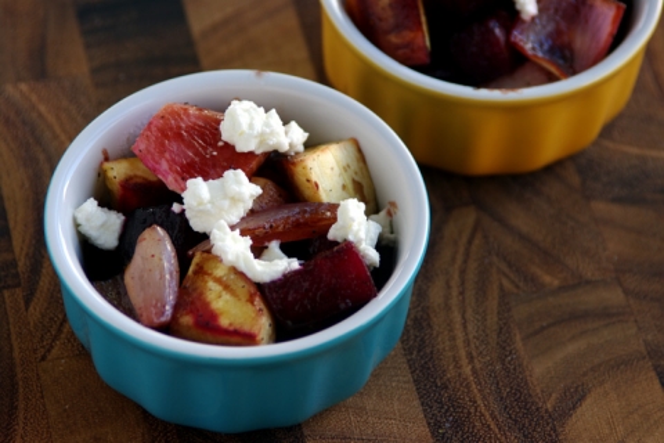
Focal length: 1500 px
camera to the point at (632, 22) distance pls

The camera is 42.7 cm from the point at (632, 22).

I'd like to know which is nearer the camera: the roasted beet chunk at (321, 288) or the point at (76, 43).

Should be the roasted beet chunk at (321, 288).

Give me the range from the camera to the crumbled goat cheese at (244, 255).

That's 35.0 cm.

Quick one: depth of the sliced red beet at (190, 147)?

Maybe 36.8 cm.

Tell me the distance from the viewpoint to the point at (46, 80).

Its depth is about 44.3 cm.

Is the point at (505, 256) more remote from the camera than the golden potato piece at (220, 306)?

yes

